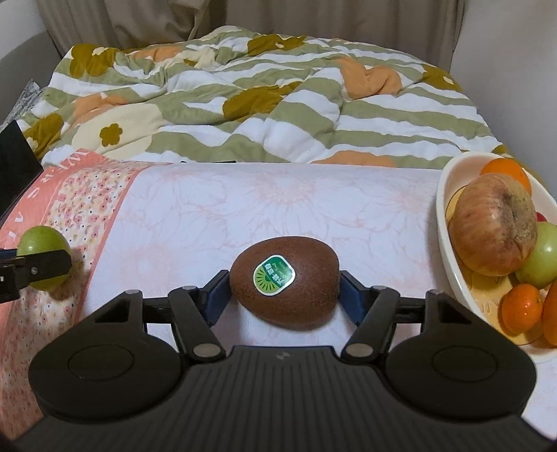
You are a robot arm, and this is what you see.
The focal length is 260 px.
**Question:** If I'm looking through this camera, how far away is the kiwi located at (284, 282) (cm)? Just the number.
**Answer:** 11.8

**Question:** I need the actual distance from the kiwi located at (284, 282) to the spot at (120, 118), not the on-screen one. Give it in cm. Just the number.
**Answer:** 65.6

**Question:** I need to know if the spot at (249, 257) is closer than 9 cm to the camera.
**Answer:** no

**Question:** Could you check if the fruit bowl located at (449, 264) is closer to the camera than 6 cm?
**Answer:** no

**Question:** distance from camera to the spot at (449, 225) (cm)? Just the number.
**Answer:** 15.8

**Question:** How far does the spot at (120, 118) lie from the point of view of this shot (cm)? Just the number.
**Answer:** 54.2

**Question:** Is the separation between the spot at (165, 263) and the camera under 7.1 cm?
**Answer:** no

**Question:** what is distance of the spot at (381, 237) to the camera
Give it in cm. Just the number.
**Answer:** 18.1

